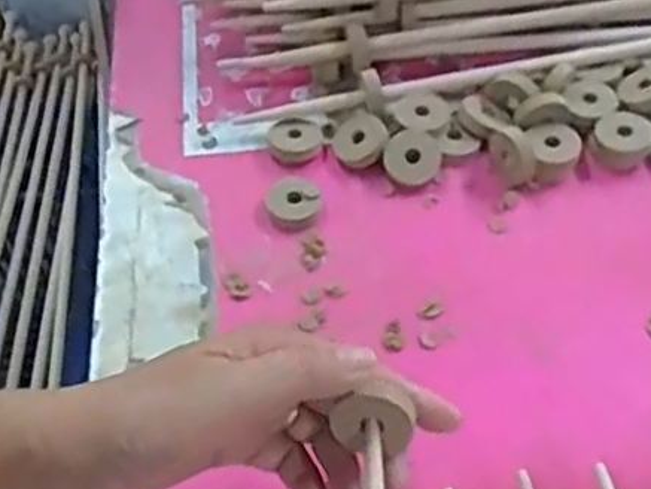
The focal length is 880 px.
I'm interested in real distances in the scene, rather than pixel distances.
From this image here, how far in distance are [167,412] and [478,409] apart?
195mm

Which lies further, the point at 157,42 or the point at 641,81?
the point at 157,42

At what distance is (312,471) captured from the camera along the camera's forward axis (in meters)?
0.394

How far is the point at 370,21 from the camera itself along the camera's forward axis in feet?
1.931

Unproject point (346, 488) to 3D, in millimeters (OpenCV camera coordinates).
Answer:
(9, 103, 378)

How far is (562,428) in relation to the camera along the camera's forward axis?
1.509 ft

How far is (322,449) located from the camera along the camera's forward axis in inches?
15.80

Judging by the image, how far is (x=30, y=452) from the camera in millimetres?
329

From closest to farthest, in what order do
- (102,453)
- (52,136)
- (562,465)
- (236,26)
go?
(102,453) → (562,465) → (236,26) → (52,136)

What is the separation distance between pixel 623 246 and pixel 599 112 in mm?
95

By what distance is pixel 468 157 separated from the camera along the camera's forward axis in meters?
0.558

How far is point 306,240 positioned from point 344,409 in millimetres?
170

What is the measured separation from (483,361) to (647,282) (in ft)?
0.349

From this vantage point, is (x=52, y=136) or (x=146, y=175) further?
(x=52, y=136)

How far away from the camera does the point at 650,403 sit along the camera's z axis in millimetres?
466

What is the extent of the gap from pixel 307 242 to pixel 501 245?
0.114 m

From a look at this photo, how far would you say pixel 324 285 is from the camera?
0.507 m

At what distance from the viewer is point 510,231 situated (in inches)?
20.86

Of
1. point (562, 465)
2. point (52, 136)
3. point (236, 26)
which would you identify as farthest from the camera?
point (52, 136)

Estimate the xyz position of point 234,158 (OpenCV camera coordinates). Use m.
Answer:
(-0.059, -0.056, 0.570)

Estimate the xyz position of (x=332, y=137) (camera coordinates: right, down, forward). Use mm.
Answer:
(5, -69, 571)

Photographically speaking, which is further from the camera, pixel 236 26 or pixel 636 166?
pixel 236 26

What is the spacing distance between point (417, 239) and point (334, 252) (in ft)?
0.164
